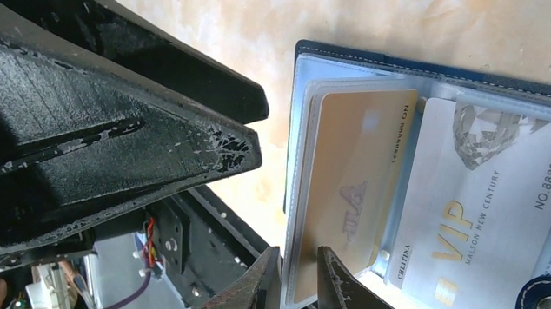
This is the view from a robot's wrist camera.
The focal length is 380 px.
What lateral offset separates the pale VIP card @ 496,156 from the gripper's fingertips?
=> Right 7 cm.
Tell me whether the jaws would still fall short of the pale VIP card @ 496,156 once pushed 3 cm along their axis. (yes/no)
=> No.
